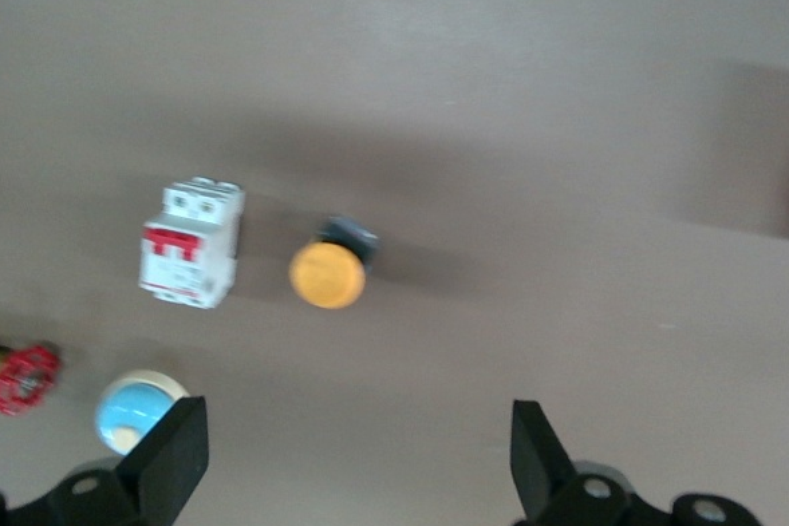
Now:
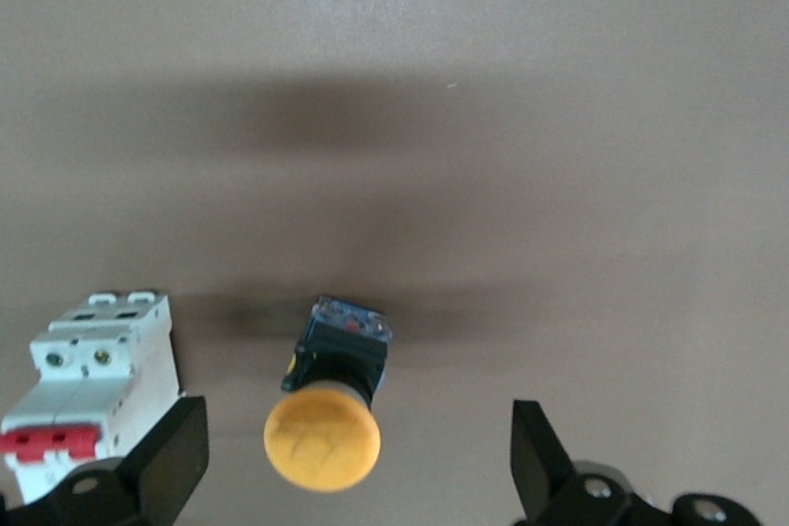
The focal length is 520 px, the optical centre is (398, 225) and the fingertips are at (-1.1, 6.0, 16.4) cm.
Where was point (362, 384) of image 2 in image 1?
[358, 255]
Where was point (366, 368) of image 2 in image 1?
[361, 253]
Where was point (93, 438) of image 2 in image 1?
[199, 244]
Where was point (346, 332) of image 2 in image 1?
[351, 235]
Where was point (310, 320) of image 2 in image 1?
[329, 222]
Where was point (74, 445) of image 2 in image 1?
[187, 245]
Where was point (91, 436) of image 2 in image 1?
[198, 243]
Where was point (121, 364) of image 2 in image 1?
[217, 215]
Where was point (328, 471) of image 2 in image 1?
[327, 292]
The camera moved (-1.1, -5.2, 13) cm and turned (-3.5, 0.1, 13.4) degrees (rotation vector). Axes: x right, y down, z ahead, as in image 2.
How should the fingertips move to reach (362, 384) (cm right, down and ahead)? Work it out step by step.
Match in image 1: (358, 255)
Lens distortion: small
With the camera's turn undone = (358, 255) rotated by (3.5, -0.1, -13.4) degrees = (362, 232)
Parallax in y = 232 - 384 = -152 px
Pixels from centre = 232 - 225 = 7 px
Depth = (focal length · move down - pixels from centre · move ahead) / parallax = (520 · (-5.2) - 7 · 13) / (-152) = (-2704 - 91) / (-152) = -2795 / (-152) = 18.4 cm
Right of the camera = (x - centre x) · depth / focal length = (362 - 398) · 18.4 / 520 = -1.3 cm
Down from the camera = (y - centre y) · depth / focal length = (384 - 225) · 18.4 / 520 = 5.6 cm
Offset = (right, down, depth) - fingertips = (-1.3, 5.6, 18.4) - (-1.1, 6.0, 16.4) = (-0.2, -0.4, 2.0) cm
Would the fingertips close on that exact spot? no
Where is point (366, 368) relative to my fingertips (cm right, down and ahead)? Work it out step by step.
Match in image 1: (361, 253)
Lens distortion: small
With the camera's turn undone = (361, 253) rotated by (3.5, -0.1, -13.4) degrees = (364, 229)
Parallax in y = 229 - 368 = -139 px
Pixels from centre = 229 - 225 = 4 px
Depth = (focal length · move down - pixels from centre · move ahead) / parallax = (520 · (-5.2) - 4 · 13) / (-139) = (-2704 - 52) / (-139) = -2756 / (-139) = 19.8 cm
Right of the camera = (x - centre x) · depth / focal length = (366 - 398) · 19.8 / 520 = -1.2 cm
Down from the camera = (y - centre y) · depth / focal length = (368 - 225) · 19.8 / 520 = 5.4 cm
Offset = (right, down, depth) - fingertips = (-1.2, 5.4, 19.8) - (-1.1, 6.0, 16.4) = (-0.1, -0.6, 3.4) cm
Would the fingertips close on that exact spot? no
